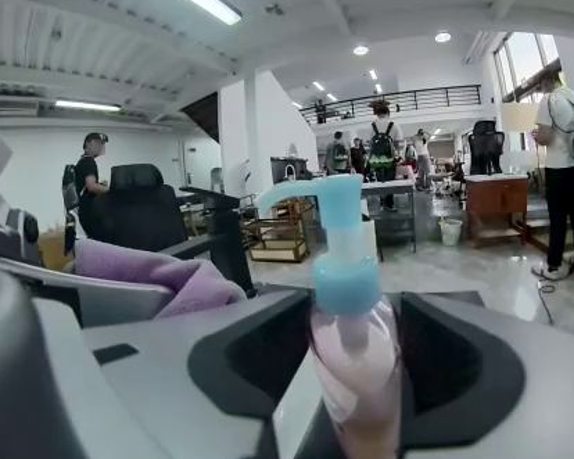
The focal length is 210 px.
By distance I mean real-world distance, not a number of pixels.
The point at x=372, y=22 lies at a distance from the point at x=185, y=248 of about 3.05 metres.
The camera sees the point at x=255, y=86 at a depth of 2.71 metres.
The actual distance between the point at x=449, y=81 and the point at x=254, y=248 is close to 5.55 metres.
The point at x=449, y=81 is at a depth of 3.13 metres.
